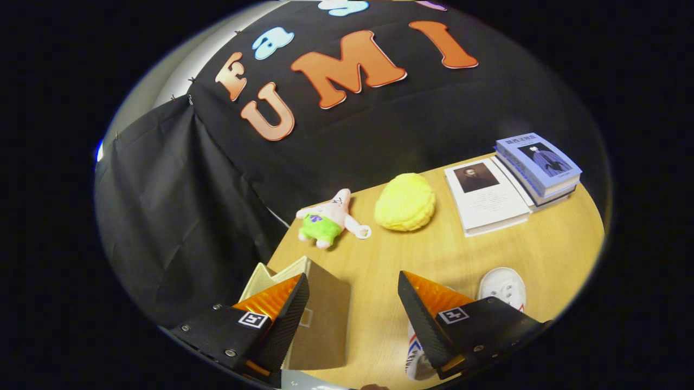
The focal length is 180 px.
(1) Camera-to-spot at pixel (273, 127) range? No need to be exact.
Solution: 29 inches
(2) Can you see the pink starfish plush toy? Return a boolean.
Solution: true
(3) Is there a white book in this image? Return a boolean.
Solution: true
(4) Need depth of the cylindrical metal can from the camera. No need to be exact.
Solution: No cylindrical metal can in view, so I can't say.
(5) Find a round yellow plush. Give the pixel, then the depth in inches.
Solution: (405, 202), 15 inches
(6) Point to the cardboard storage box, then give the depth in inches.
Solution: (317, 319), 9 inches
